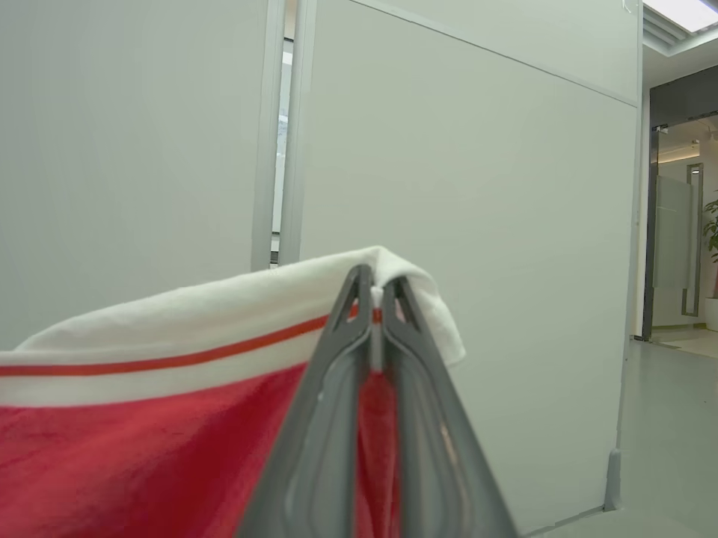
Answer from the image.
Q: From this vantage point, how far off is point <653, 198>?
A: 3.384m
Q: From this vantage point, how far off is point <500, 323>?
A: 0.844m
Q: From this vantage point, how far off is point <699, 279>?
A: 3.607m
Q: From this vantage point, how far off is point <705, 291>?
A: 3.604m
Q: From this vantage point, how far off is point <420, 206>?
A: 0.746m
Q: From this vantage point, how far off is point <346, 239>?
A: 0.690m
